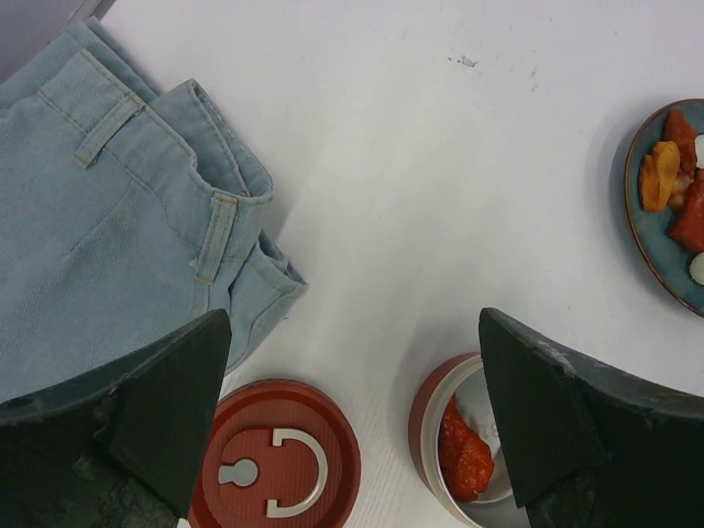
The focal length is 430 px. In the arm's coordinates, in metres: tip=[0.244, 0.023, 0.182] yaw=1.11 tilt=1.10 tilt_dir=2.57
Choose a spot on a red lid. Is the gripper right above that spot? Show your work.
Red lid: at (282, 464)
Where the gripper would land: (306, 338)
Error right in the image ~ -0.016 m
Error up in the image ~ -0.082 m
Image right, in the arm's axes = (cos(yaw), sin(yaw)) = (cos(1.11), sin(1.11)) = (0.445, 0.896)
Image up, in the arm's axes = (-sin(yaw), cos(yaw)) = (-0.896, 0.445)
Move = error right * image right + error up * image up = -0.016 * (0.445, 0.896) + (-0.082) * (-0.896, 0.445) = (0.066, -0.051) m
Target = tip + move = (0.244, 0.023) + (0.066, -0.051) = (0.310, -0.028) m
Length of the move = sqrt(0.066**2 + (-0.051)**2) = 0.083 m
Lined up (within 0.02 m)? 0.083 >= 0.02, so no
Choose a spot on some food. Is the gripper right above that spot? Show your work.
Food: at (658, 169)
Where the gripper would land: (306, 338)
Error right in the image ~ 0.297 m
Error up in the image ~ 0.140 m
Image right, in the arm's axes = (cos(yaw), sin(yaw)) = (cos(1.11), sin(1.11)) = (0.445, 0.896)
Image up, in the arm's axes = (-sin(yaw), cos(yaw)) = (-0.896, 0.445)
Move = error right * image right + error up * image up = 0.297 * (0.445, 0.896) + 0.140 * (-0.896, 0.445) = (0.007, 0.328) m
Target = tip + move = (0.244, 0.023) + (0.007, 0.328) = (0.251, 0.351) m
Length of the move = sqrt(0.007**2 + 0.328**2) = 0.328 m
Lined up (within 0.02 m)? 0.328 >= 0.02, so no
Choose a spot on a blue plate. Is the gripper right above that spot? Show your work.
Blue plate: at (668, 261)
Where the gripper would land: (306, 338)
Error right in the image ~ 0.311 m
Error up in the image ~ 0.063 m
Image right, in the arm's axes = (cos(yaw), sin(yaw)) = (cos(1.11), sin(1.11)) = (0.445, 0.896)
Image up, in the arm's axes = (-sin(yaw), cos(yaw)) = (-0.896, 0.445)
Move = error right * image right + error up * image up = 0.311 * (0.445, 0.896) + 0.063 * (-0.896, 0.445) = (0.082, 0.307) m
Target = tip + move = (0.244, 0.023) + (0.082, 0.307) = (0.326, 0.330) m
Length of the move = sqrt(0.082**2 + 0.307**2) = 0.318 m
Lined up (within 0.02 m)? 0.318 >= 0.02, so no
